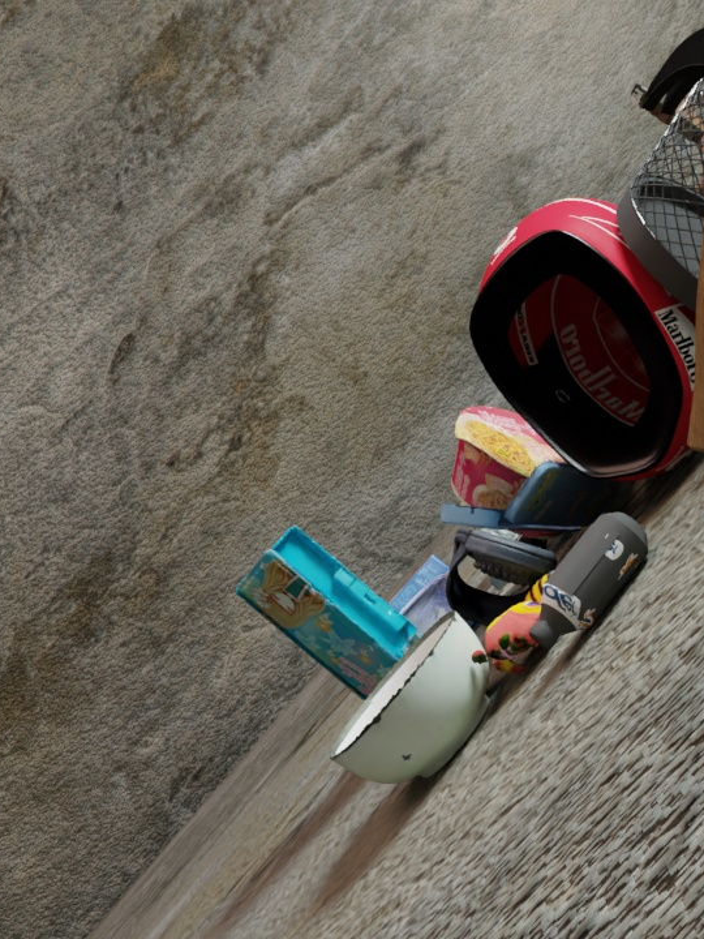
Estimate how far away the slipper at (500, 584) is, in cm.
109.1
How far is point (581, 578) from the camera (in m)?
0.837
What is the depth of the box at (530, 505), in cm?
109.4
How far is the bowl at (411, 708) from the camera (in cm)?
96.7
